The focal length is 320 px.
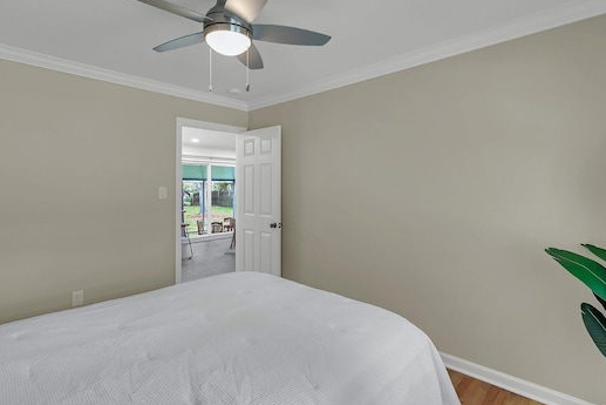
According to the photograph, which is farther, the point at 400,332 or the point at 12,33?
the point at 12,33

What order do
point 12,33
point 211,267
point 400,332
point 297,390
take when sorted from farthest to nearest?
1. point 211,267
2. point 12,33
3. point 400,332
4. point 297,390

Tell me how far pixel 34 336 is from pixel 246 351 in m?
0.95

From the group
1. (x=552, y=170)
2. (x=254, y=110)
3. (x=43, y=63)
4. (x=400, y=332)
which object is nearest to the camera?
(x=400, y=332)

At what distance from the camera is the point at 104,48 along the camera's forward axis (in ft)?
8.19

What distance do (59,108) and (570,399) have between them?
14.0ft

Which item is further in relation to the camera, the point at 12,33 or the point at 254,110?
the point at 254,110

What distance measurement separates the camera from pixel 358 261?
2.99m

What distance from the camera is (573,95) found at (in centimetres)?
182

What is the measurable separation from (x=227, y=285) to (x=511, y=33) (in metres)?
2.49

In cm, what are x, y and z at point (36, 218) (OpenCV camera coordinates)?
(-213, 13, 272)

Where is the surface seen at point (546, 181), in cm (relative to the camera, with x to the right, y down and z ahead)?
(153, -13, 194)

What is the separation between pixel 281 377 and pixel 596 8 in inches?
99.1

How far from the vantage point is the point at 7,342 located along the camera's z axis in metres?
1.43

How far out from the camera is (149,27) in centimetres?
215

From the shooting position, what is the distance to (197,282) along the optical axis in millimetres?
2238

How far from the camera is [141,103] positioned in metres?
3.22

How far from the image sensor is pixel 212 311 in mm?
1753

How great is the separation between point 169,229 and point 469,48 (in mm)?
3165

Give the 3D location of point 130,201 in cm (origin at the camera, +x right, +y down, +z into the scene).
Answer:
(-164, -2, 319)

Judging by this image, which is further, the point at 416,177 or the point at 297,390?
the point at 416,177

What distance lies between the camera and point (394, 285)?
2.72 meters

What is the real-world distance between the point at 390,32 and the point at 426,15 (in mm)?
266
